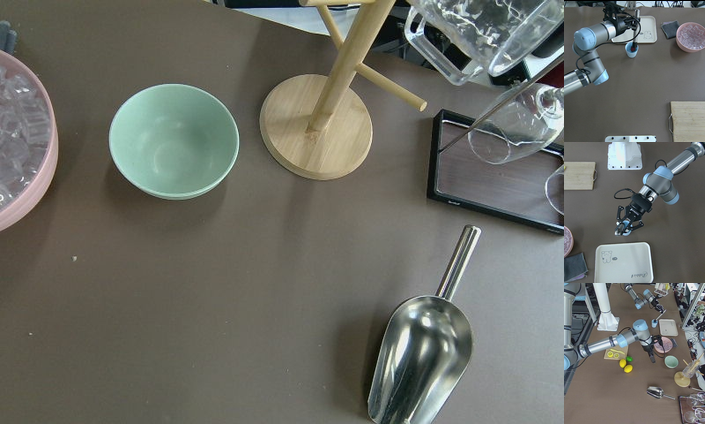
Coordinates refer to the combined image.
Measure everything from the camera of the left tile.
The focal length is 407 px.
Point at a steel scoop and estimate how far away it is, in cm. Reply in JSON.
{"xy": [421, 358], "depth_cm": 44.5}
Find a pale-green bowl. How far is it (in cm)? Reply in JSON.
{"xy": [172, 140], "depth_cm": 48.1}
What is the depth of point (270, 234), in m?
0.479
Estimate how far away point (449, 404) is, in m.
0.454
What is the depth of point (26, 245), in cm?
42.5
